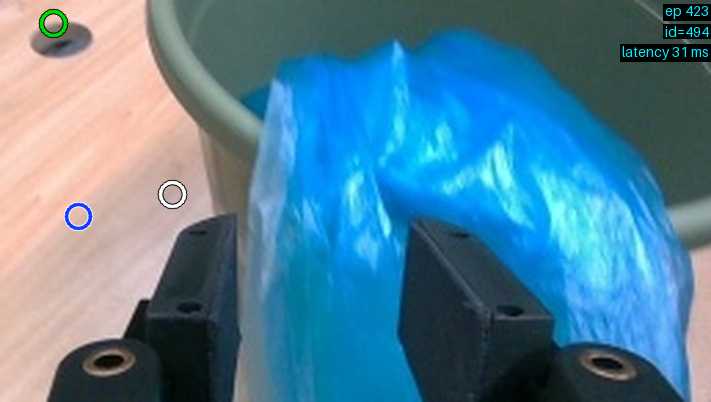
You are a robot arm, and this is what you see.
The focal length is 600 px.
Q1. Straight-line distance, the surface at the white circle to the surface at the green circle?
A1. 8.9 inches

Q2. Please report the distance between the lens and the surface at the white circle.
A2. 15.3 inches

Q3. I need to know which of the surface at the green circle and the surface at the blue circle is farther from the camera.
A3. the surface at the green circle

